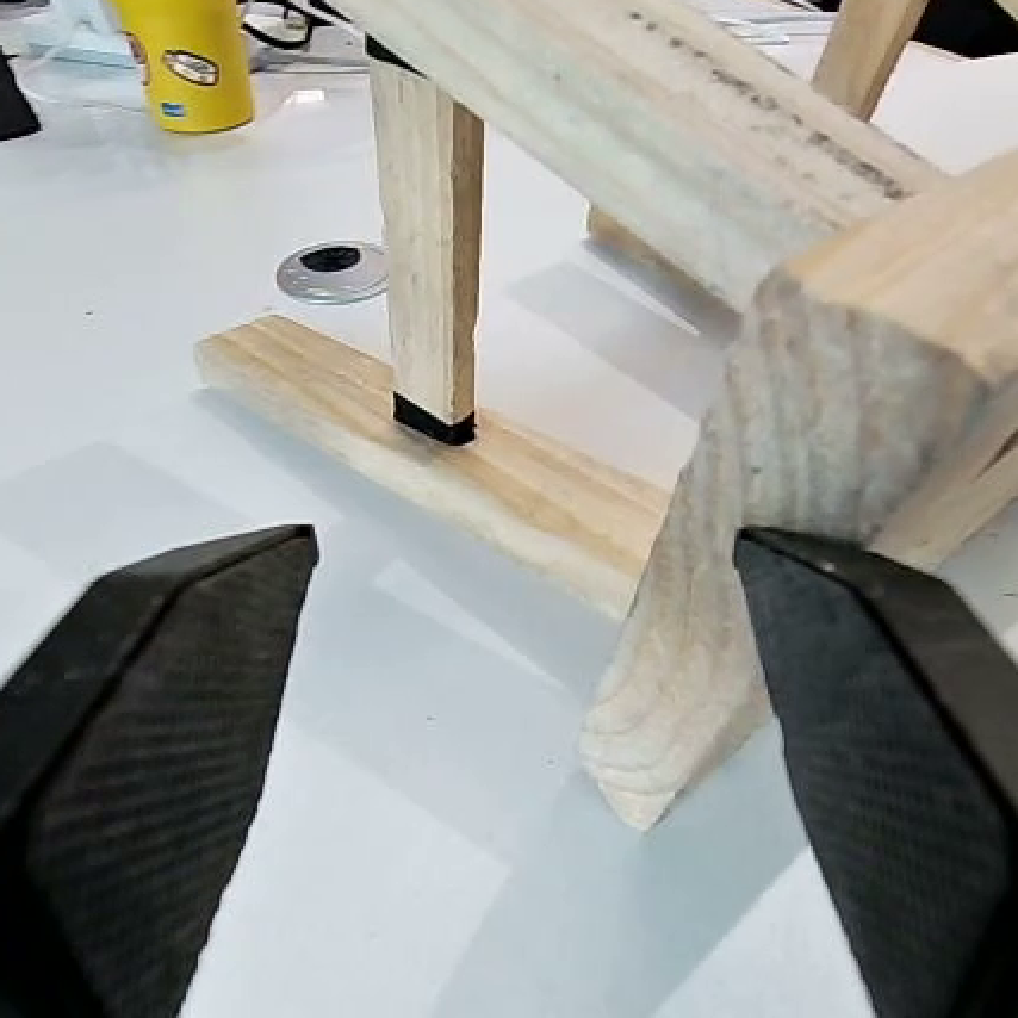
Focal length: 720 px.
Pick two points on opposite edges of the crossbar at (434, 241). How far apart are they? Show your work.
True span ≈ 2.6 cm
Opposite edges: (385, 245), (480, 238)
Apparent span = √((480 - 385)² + (245 - 238)²) = 95 px
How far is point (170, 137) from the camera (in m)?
0.488
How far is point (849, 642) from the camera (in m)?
0.069
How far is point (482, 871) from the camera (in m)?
0.162
